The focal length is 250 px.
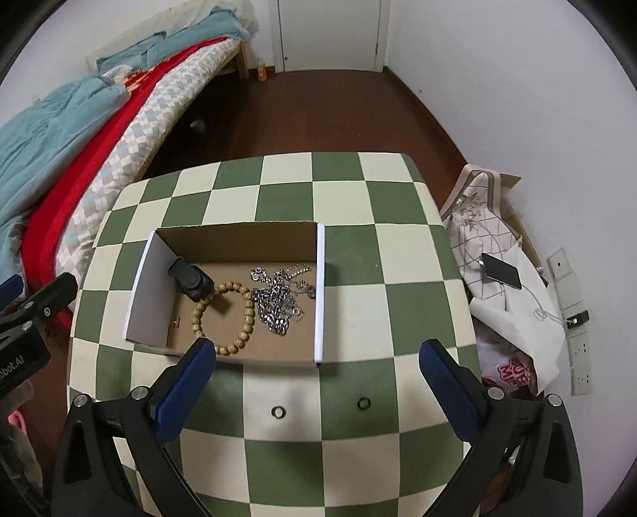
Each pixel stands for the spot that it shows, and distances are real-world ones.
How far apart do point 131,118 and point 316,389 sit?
0.823 metres

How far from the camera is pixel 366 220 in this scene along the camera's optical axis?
0.304 meters

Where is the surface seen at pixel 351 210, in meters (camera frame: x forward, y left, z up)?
(0.311, -0.045, 0.078)

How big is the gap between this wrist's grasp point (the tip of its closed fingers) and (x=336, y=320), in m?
0.122

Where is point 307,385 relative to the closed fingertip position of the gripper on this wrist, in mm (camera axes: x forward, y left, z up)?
(90, 10, -75)

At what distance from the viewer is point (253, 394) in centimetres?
21.5

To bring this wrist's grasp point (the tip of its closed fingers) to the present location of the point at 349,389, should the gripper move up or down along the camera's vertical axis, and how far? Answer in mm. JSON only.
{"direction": "down", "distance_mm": 79}

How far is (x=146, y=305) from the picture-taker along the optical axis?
0.664 feet

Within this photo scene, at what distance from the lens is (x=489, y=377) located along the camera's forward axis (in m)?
0.506

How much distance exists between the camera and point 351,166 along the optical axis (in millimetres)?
351

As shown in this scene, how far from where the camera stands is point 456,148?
973mm

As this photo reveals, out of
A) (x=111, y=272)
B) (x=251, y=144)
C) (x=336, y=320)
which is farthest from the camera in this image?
(x=251, y=144)

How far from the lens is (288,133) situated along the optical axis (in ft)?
3.619

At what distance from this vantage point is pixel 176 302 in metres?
0.255

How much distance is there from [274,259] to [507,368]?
25.05 inches

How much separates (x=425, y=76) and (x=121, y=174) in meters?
1.605

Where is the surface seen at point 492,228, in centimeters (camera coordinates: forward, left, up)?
(61.0, -54.3, 13.0)

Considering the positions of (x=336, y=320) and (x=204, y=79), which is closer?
(x=336, y=320)

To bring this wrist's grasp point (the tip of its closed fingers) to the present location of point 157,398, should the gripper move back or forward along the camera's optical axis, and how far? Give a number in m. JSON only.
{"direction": "back", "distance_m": 0.068}

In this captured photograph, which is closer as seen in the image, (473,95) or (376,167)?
(376,167)

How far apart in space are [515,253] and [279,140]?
110.9 cm

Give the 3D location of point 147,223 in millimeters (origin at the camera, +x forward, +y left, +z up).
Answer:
(313, 265, 73)

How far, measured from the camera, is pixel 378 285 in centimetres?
26.5

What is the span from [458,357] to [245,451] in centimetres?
24.5

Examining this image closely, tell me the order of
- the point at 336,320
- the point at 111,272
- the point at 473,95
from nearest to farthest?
the point at 336,320 → the point at 111,272 → the point at 473,95

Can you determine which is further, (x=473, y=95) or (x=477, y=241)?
(x=473, y=95)

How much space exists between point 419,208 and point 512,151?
28.59 inches
